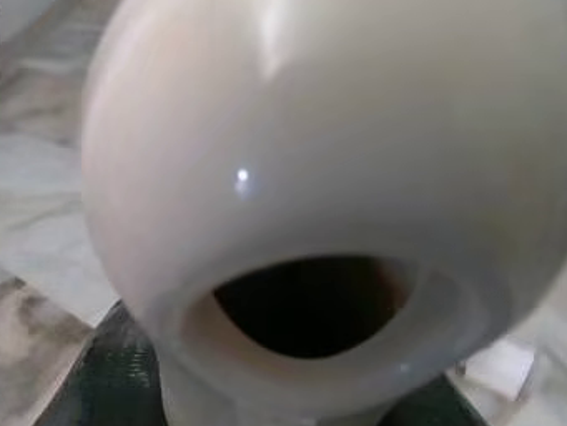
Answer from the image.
which farther pixel (34, 317) vs pixel (122, 320) = pixel (34, 317)
camera-to-pixel (238, 235) distance (centimetres) = 5.8
depth reading for pixel (454, 192) (centimetres) = 6.0
depth reading for pixel (491, 50) (centimetres) = 6.2
camera range to pixel (330, 0) (centimetres) = 6.0
